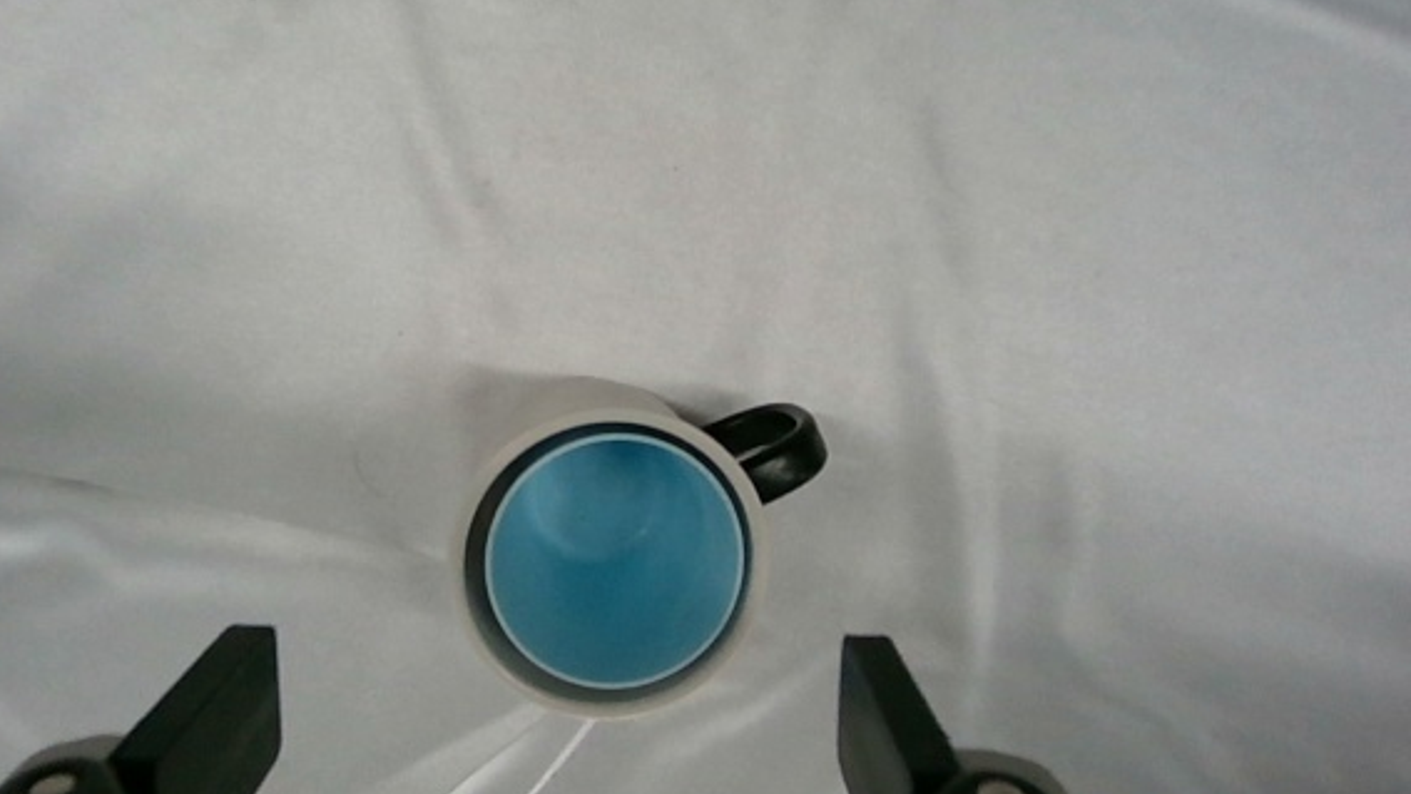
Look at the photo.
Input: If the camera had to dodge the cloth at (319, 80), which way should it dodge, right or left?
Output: right
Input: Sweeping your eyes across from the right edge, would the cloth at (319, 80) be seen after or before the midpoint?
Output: after
